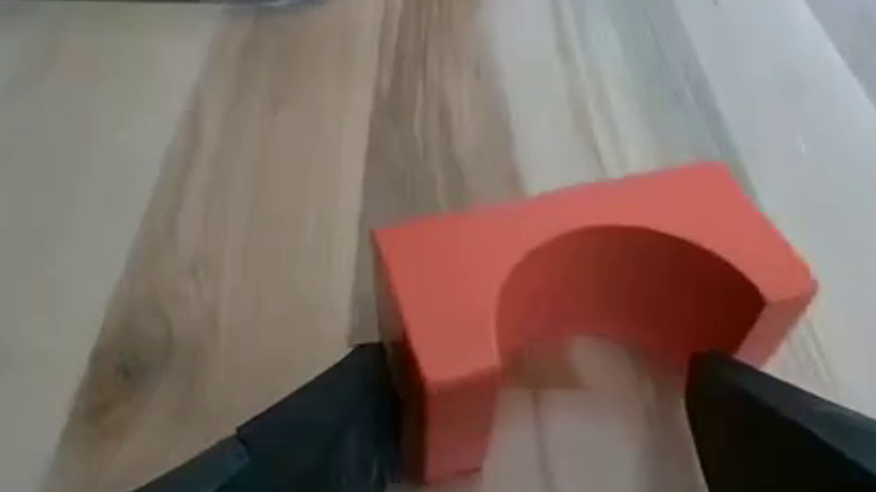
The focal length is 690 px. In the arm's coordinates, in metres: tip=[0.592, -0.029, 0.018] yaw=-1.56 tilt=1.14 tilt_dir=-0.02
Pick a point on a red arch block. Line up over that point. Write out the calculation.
Red arch block: at (643, 261)
Where the gripper would land: (541, 415)
Offset right in the picture ≈ 0.014 m
Offset up in the picture ≈ 0.013 m
Picture right, in the arm's axes = (cos(yaw), sin(yaw)) = (cos(-1.56), sin(-1.56)) = (0.011, -1.000)
Picture up, in the arm's axes = (-sin(yaw), cos(yaw)) = (1.000, 0.011)
Move = offset right × picture right + offset up × picture up = 0.014 × (0.011, -1.000) + 0.013 × (1.000, 0.011) = (0.013, -0.014) m
New position = tip + move = (0.592, -0.029) + (0.013, -0.014) = (0.605, -0.043) m
Length of the move = √(0.013² + (-0.014)²) = 0.019 m
Lined up to begin with (within 0.02 m)? 0.019 < 0.02, so yes
